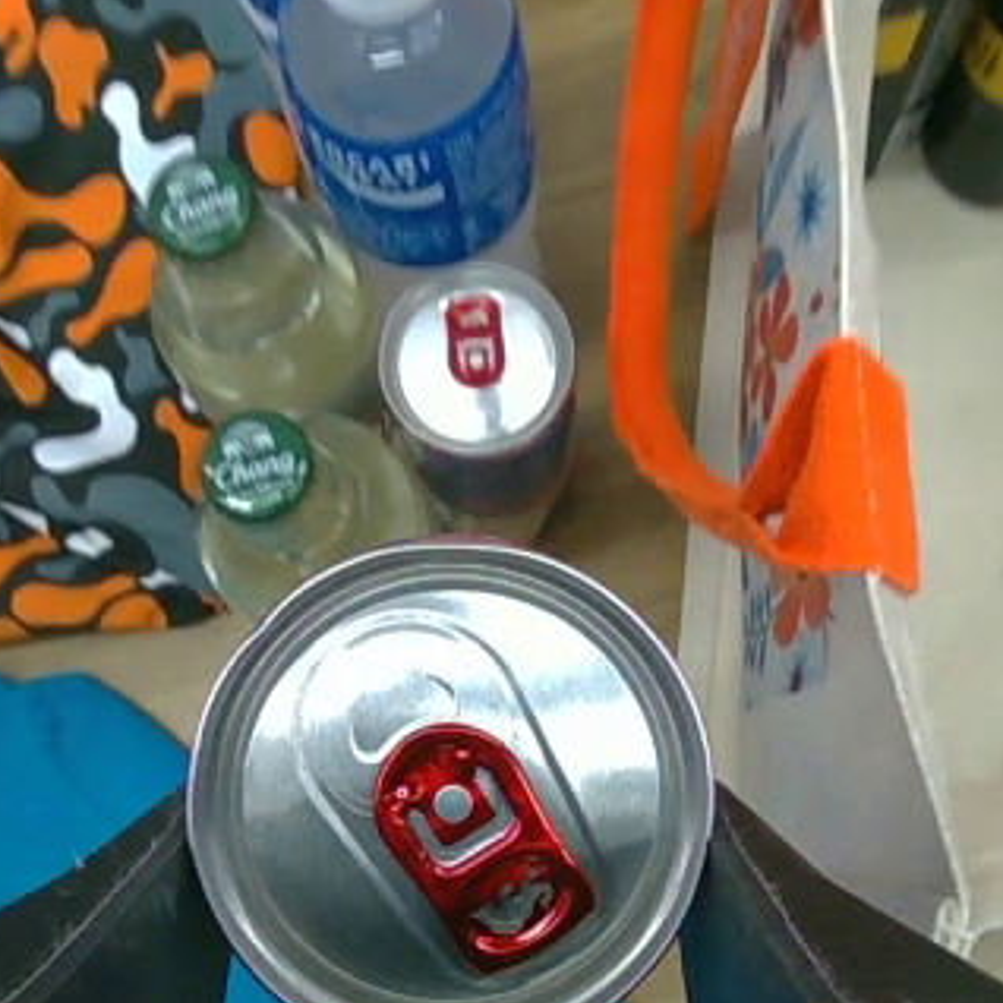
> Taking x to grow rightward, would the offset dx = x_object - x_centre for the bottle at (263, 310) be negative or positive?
negative
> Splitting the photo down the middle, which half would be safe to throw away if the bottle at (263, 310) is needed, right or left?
right
